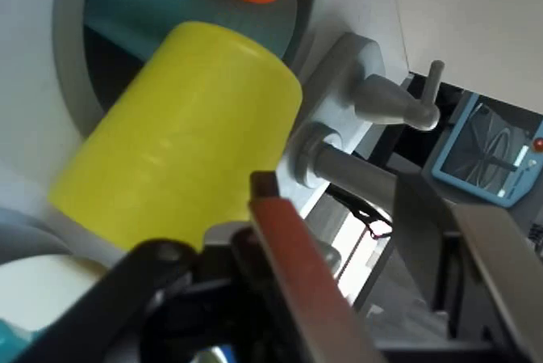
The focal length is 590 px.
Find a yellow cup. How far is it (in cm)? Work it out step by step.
Position in the image: (193, 131)
Opposite edges: (118, 245), (262, 48)
Size in pixels = √((262 − 118)² + (245 − 48)²) = 244 px
True size ≈ 7.9 cm
Distance = focal length × true size ÷ size in pixels = 590 × 7.9 ÷ 244 = 19.1 cm
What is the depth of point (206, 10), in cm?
24.9
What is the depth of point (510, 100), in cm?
40.2
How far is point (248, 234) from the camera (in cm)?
12.6
